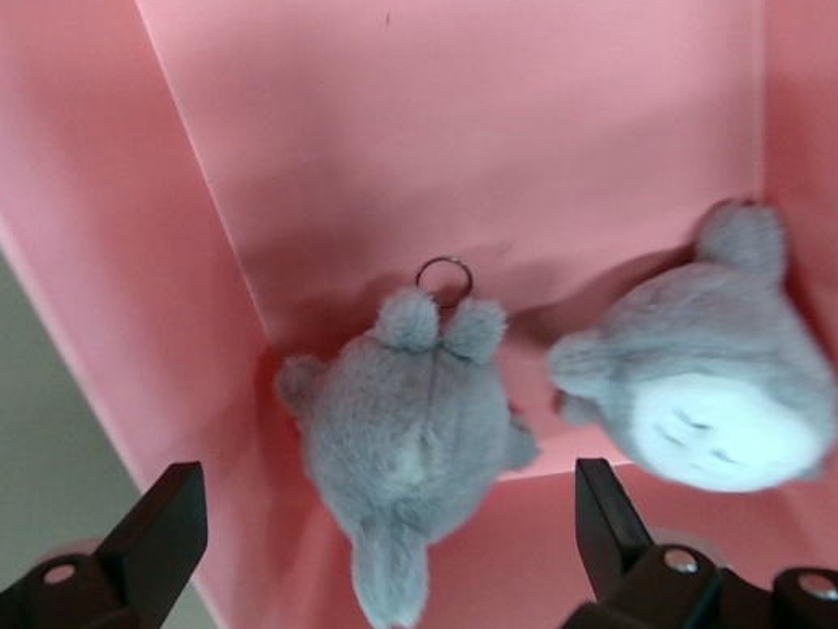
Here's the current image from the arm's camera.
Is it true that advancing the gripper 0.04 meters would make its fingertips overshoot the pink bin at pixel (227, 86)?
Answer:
no
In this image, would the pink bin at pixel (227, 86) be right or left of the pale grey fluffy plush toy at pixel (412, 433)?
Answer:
left
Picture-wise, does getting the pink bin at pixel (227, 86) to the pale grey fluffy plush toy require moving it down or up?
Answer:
down
